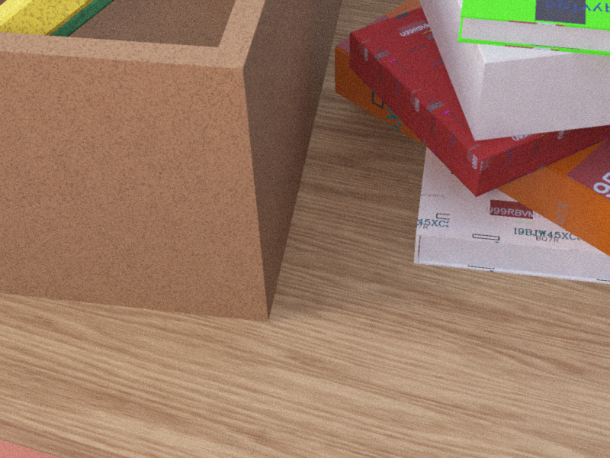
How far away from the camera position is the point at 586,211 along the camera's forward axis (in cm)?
48.9

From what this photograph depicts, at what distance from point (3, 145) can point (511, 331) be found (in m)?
0.274

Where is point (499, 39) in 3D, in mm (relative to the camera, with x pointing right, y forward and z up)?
(92, 440, 89)

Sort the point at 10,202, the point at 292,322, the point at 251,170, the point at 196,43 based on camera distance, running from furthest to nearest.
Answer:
the point at 196,43 > the point at 292,322 > the point at 10,202 > the point at 251,170

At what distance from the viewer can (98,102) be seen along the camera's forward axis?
15.98 inches

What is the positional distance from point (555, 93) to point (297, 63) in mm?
146

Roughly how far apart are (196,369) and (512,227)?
18.8 cm

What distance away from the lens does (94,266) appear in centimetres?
49.2

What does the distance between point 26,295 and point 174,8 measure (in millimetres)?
280

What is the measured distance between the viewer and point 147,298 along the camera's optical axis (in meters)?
0.505

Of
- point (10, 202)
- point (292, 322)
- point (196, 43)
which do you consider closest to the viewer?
point (10, 202)

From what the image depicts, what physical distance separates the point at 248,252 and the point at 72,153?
98 millimetres

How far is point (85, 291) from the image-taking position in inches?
20.07

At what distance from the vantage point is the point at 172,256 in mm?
476

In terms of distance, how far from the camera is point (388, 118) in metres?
0.571

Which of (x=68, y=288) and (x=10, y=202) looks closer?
(x=10, y=202)

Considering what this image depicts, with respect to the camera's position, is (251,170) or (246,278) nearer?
(251,170)

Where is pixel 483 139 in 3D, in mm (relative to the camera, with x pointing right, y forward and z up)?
(90, 468, 45)

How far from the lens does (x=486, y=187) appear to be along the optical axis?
476 millimetres

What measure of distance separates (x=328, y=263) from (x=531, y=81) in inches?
6.19

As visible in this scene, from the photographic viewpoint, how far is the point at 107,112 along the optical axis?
1.343 ft

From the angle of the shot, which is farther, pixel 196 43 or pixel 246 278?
pixel 196 43

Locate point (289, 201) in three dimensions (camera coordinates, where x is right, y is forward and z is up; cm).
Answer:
(-0.9, 53.9, 1.6)
